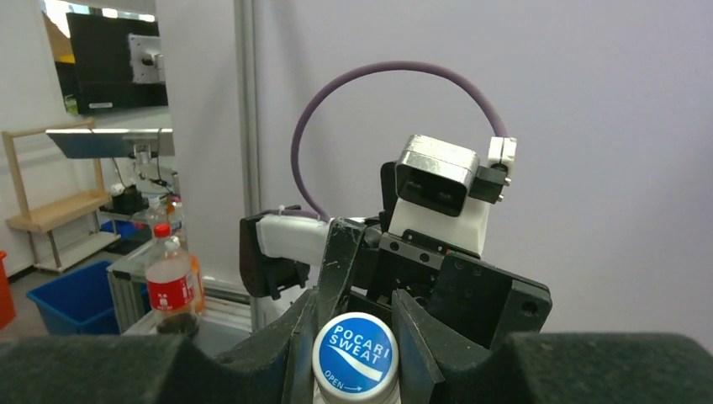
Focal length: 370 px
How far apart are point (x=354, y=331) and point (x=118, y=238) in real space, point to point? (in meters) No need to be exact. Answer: 3.25 meters
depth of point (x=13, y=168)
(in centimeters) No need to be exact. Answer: 214 centimeters
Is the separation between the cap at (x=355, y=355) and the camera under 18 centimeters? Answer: yes
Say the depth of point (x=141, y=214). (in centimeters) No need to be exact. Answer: 146 centimeters
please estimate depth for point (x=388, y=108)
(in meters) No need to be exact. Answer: 0.68 meters
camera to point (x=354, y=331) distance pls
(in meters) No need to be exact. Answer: 0.12 meters
